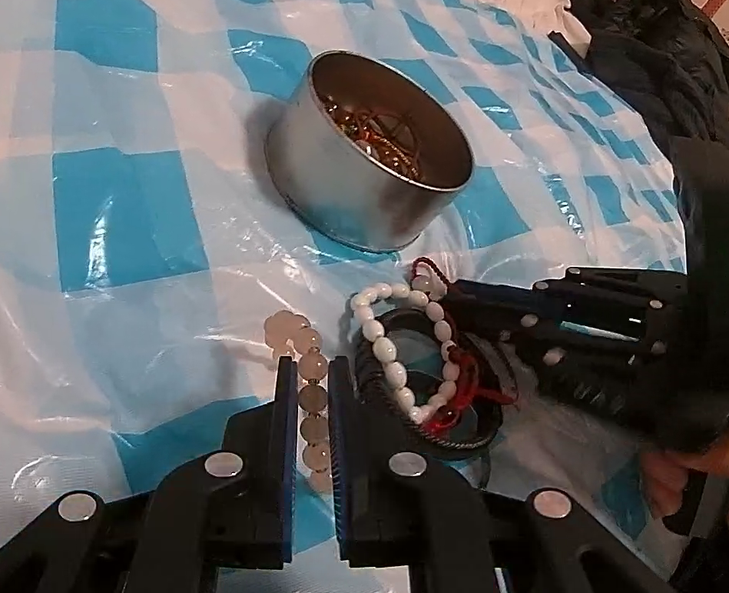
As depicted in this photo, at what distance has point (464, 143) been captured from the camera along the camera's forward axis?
0.812ft

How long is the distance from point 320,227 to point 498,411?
118mm

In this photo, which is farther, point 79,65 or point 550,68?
point 550,68

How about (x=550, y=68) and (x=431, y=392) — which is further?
(x=550, y=68)

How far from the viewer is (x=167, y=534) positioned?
0.193ft

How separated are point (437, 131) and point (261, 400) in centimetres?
18.2

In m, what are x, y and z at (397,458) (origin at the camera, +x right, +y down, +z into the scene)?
(0.006, 0.030, 0.083)

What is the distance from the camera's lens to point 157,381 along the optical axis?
0.143m

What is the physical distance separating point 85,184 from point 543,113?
0.418m

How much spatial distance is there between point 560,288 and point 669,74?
837 mm

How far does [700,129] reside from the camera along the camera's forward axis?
734 mm

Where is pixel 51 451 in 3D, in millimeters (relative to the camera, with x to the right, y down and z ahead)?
(-87, 47, 108)

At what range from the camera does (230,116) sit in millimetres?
214

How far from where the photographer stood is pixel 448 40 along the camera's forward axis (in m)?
0.456

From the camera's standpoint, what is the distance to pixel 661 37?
805 mm

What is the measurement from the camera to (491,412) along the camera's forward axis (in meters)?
0.201

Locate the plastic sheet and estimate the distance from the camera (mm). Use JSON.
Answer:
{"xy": [1, 183], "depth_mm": 130}

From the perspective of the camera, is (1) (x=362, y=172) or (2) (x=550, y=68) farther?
(2) (x=550, y=68)
